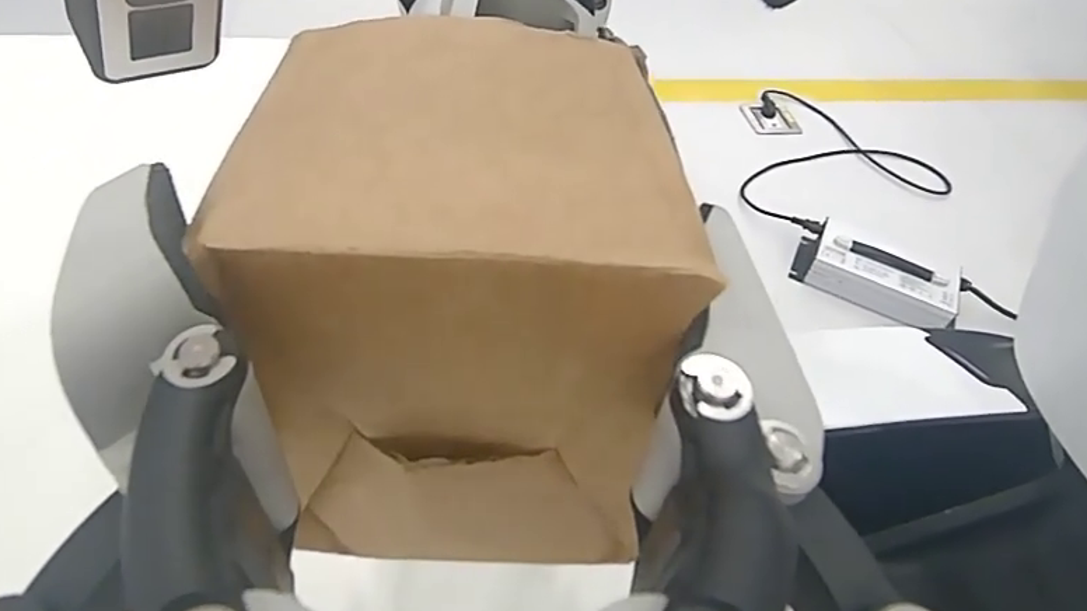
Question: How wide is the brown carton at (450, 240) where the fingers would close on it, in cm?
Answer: It's about 7.4 cm across.

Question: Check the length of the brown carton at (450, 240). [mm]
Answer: 108 mm end to end.

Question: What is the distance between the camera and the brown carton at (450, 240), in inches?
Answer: Somewhere near 3.8 in.

